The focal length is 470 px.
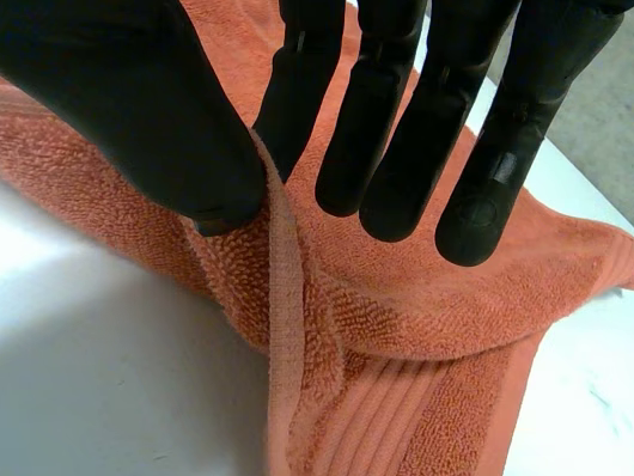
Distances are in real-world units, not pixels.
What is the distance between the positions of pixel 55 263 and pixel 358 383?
11.3 cm

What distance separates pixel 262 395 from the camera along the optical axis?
160mm

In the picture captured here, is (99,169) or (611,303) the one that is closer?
(99,169)

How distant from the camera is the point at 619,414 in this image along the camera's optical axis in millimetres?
278

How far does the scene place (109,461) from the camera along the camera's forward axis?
0.124 m

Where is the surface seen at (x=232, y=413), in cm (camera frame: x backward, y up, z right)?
(-15.1, -5.7, -2.7)

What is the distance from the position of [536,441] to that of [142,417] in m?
0.185

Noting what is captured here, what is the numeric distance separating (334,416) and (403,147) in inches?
3.77

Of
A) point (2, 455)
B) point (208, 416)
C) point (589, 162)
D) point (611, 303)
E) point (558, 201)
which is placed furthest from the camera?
point (589, 162)

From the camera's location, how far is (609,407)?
27.7cm

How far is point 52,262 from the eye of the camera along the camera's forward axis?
0.150 meters

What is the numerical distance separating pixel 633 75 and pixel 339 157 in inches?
21.84

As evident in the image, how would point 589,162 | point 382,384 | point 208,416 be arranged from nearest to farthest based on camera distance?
point 208,416
point 382,384
point 589,162

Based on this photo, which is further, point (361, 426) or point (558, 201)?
point (558, 201)

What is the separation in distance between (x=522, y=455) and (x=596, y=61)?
1.693 ft

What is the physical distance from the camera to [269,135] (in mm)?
142

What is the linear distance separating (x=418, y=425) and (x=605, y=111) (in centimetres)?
53.8

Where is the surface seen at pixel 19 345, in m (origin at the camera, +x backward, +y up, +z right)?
(-0.130, -0.030, -0.083)

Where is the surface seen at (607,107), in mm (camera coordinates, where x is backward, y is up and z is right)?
(-560, 157, 347)

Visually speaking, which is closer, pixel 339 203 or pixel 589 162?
pixel 339 203

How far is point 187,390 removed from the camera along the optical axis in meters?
0.147

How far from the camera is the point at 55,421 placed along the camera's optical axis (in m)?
0.123

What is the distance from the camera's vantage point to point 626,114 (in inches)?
21.71
